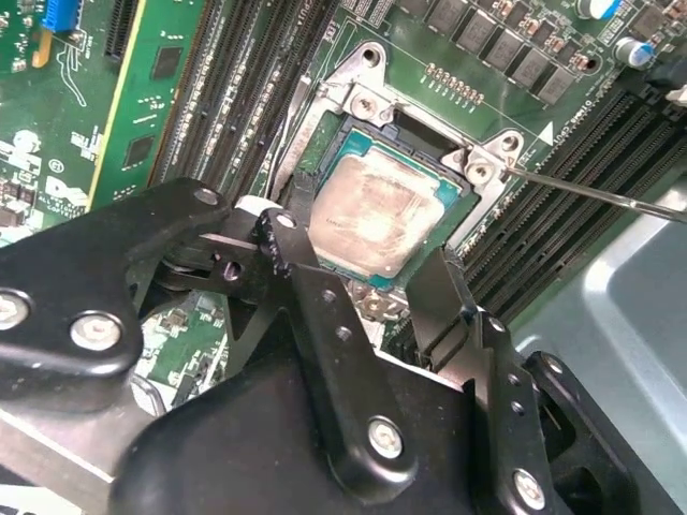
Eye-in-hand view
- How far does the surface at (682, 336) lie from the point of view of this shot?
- 0.136 m
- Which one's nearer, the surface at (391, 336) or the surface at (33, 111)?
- the surface at (33, 111)
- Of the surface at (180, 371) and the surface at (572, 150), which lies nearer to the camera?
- the surface at (572, 150)
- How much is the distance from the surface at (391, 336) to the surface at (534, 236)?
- 0.076 m
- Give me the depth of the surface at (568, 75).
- 0.128 m
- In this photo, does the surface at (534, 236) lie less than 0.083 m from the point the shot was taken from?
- no
